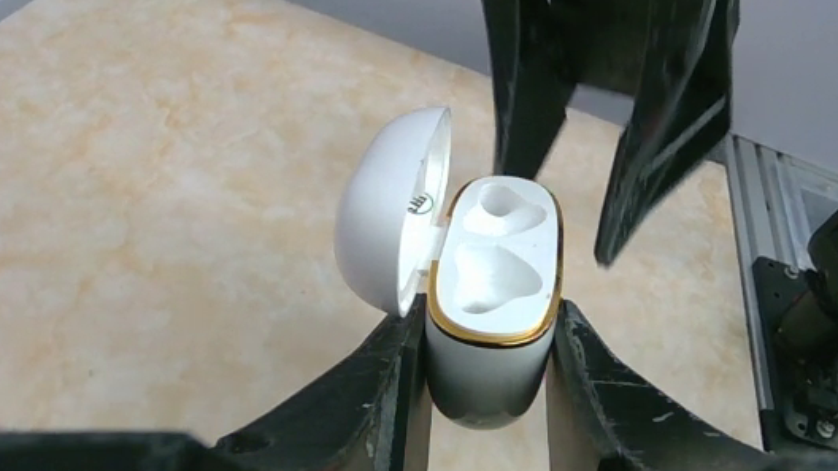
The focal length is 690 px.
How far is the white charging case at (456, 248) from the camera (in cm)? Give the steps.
Real size ≈ 5.2 cm
Endpoints: (375, 137), (544, 369)
Size in pixels = √((544 − 375)² + (369 − 137)²) = 287 px
Distance from the camera = focal length × real size ÷ size in pixels = 690 × 5.2 ÷ 287 = 12.5 cm
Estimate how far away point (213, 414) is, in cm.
41.3
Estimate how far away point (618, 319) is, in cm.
57.2
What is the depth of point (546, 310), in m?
0.115
